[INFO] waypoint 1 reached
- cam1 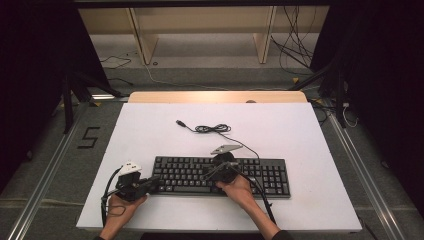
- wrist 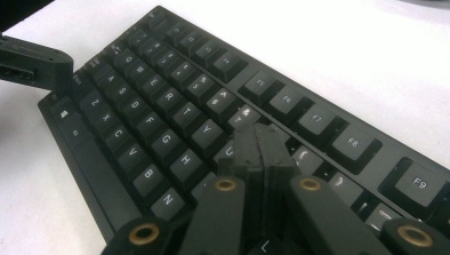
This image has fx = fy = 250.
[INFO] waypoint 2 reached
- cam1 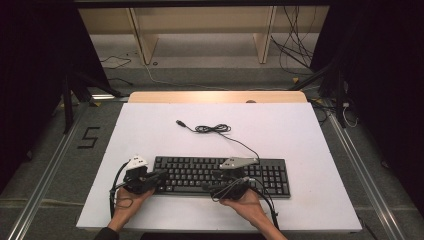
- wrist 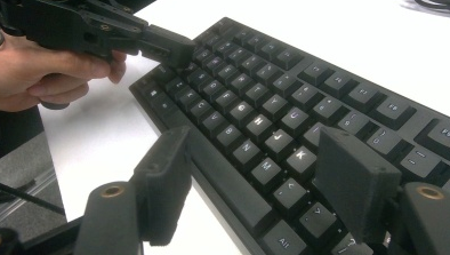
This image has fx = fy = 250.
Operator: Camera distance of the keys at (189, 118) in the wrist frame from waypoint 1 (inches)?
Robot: 5.5 in.
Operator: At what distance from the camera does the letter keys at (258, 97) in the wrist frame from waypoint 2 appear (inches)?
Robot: 7.0 in.
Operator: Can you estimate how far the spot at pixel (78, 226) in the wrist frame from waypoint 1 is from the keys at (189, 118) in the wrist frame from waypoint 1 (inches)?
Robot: 3.7 in.
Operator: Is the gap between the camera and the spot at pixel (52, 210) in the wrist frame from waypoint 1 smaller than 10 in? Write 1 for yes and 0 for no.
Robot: 1
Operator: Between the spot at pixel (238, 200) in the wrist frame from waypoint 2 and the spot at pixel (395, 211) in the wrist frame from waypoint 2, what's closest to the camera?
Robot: The spot at pixel (395, 211) in the wrist frame from waypoint 2.
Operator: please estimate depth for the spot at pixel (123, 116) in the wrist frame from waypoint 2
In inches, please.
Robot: 9.7 in.
